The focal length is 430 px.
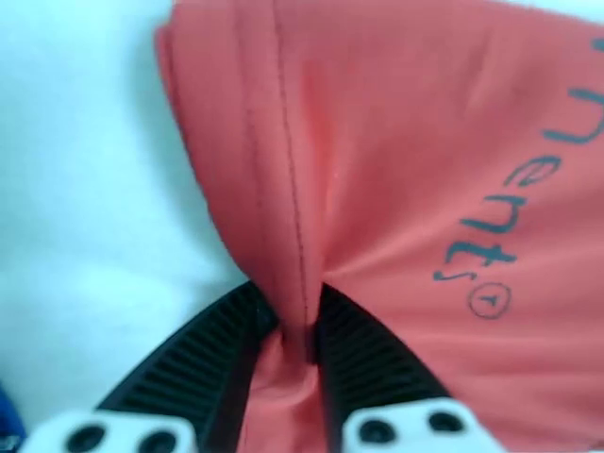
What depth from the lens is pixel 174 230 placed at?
0.331ft

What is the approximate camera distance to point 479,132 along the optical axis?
0.116 meters

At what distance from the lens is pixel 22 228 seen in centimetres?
9.8

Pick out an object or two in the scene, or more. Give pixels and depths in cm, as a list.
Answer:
- red shirt [424, 141]: 11.6 cm

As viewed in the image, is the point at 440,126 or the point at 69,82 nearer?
the point at 69,82

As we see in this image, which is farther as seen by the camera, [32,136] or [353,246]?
[353,246]

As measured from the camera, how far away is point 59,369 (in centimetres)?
12.8

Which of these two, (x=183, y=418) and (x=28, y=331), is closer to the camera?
(x=183, y=418)

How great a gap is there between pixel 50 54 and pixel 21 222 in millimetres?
40

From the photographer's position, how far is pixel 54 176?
9.1cm

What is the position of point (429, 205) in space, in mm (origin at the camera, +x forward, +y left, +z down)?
(122, -36, -6)

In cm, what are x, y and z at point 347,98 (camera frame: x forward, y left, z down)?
(11.2, -1.2, -3.4)

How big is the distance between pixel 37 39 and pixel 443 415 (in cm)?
10.0

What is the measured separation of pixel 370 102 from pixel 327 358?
0.066 m

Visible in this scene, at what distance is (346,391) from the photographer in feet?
0.283

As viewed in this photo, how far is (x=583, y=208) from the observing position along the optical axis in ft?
0.405

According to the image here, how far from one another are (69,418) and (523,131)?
4.90 inches

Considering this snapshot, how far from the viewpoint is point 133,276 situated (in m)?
0.108
